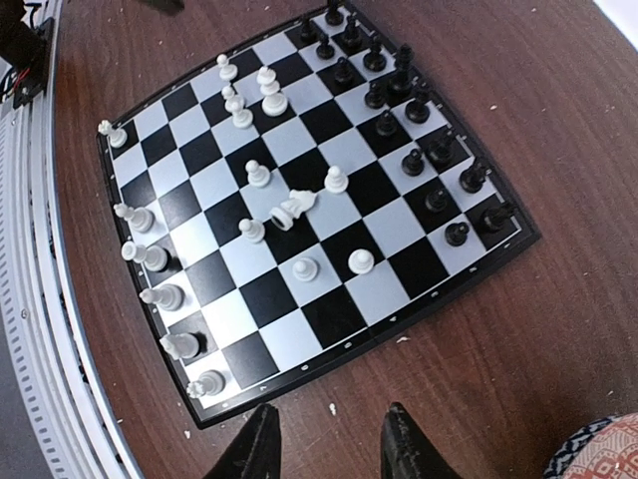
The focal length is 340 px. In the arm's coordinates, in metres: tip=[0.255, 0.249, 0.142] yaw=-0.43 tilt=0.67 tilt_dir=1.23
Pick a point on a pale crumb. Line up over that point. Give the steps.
Pale crumb: pixel (332, 407)
Spot straight below the gripper: (343, 368)
Offset right in the image: about -0.009 m
Offset up in the image: about -0.031 m
Image right, in the arm's axes = (cos(yaw), sin(yaw)) = (cos(-0.43), sin(-0.43)) = (0.909, -0.417)
Image up, in the arm's axes = (-sin(yaw), cos(yaw)) = (0.417, 0.909)
Move = offset right * image right + offset up * image up = -0.009 * (0.909, -0.417) + (-0.031) * (0.417, 0.909) = (-0.021, -0.024) m
Target = tip + move = (0.255, 0.249) + (-0.021, -0.024) = (0.234, 0.225) m
Length of the move = sqrt((-0.021)^2 + (-0.024)^2) = 0.032 m
Lined up to begin with (within 0.02 m)? 0.032 >= 0.02, so no
